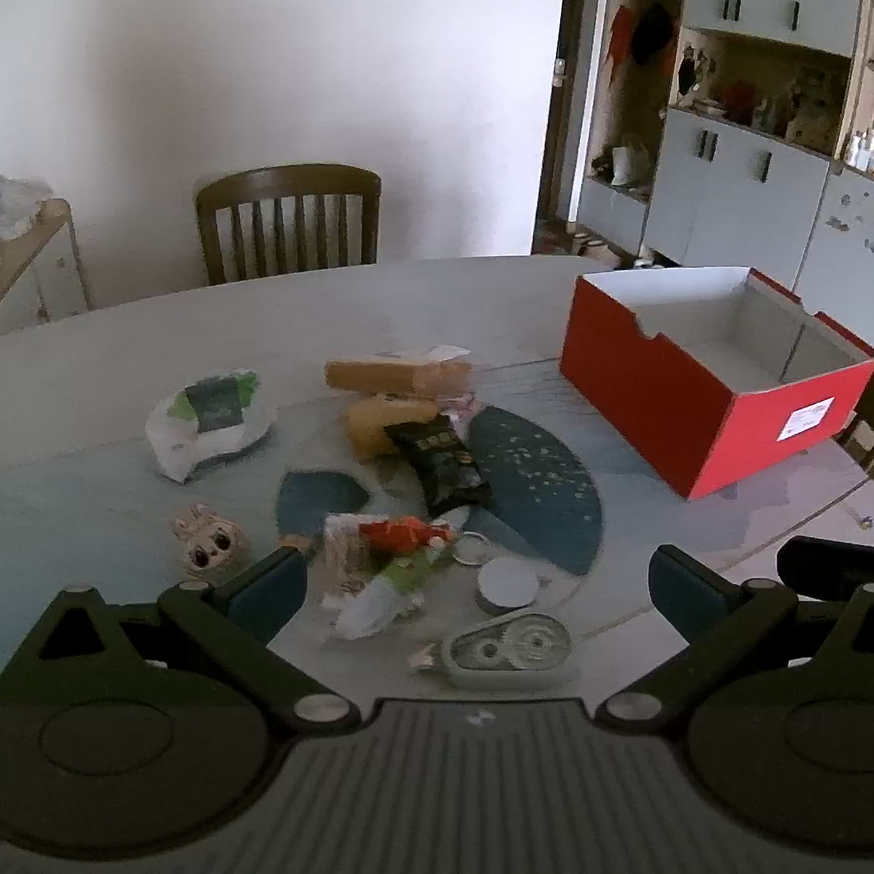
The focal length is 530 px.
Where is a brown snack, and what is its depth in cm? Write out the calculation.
Location: (368, 417)
Endpoints: (347, 434), (438, 413)
Apparent span = sqrt((438 - 347)**2 + (434 - 413)**2) = 93 px
Actual span ~ 7.2 cm
Distance from the camera = focal length * actual span / apparent span = 530 * 7.2 / 93 = 41.0 cm
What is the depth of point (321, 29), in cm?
87.0
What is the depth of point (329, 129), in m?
1.02
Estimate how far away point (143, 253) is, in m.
1.00
